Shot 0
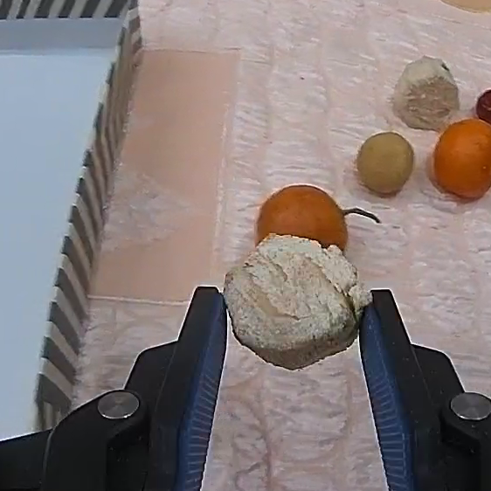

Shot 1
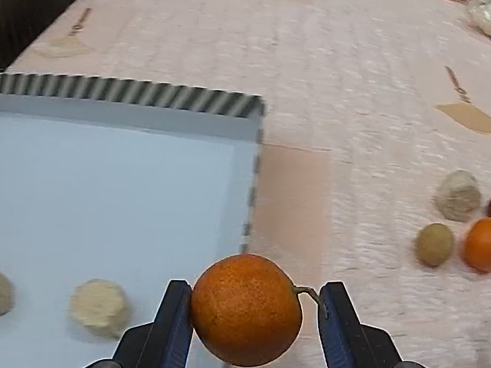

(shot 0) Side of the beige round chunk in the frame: right.
